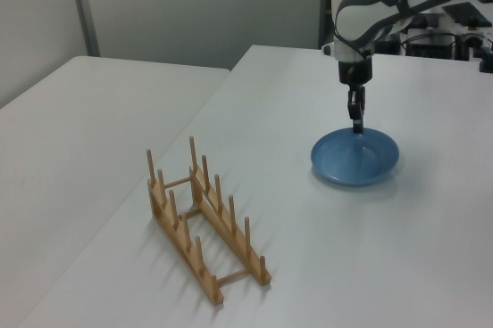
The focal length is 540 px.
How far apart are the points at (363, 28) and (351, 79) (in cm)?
19.4
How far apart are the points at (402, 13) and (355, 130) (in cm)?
36.3
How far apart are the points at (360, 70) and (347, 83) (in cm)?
4.0
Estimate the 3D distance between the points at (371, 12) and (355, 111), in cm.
27.4
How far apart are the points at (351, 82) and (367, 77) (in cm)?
3.7
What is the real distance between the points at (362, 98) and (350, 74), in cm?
7.0
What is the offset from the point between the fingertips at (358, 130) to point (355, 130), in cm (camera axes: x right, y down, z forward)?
-1.2, 0.2, -1.3
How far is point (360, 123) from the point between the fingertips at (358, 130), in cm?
3.0
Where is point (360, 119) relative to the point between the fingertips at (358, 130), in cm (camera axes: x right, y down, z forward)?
-0.3, -2.2, -2.9
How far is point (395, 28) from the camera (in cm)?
111.2
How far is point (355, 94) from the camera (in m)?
1.252
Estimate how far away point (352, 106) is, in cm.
124.6
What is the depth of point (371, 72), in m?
1.248
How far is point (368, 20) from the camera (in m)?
1.045
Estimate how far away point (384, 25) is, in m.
1.035
